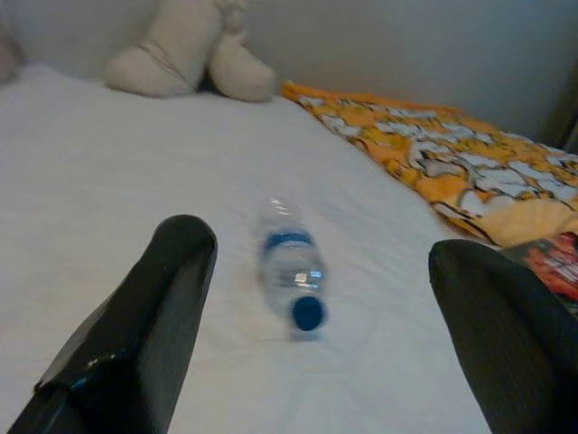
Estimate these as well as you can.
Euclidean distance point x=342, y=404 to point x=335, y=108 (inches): 39.8
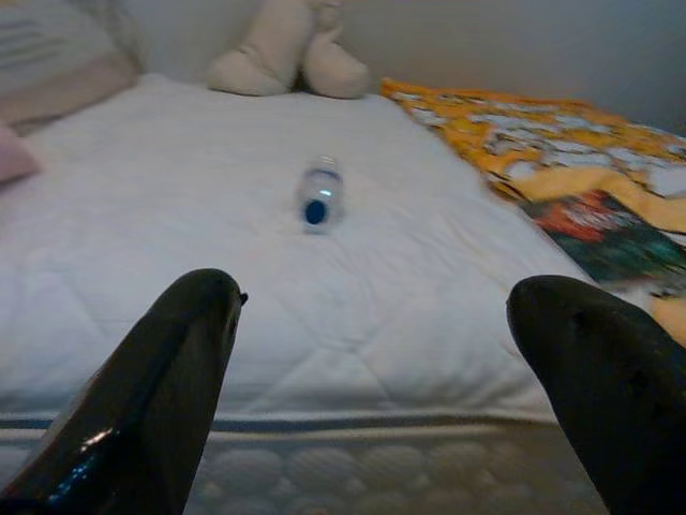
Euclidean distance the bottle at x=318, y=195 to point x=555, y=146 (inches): 27.8
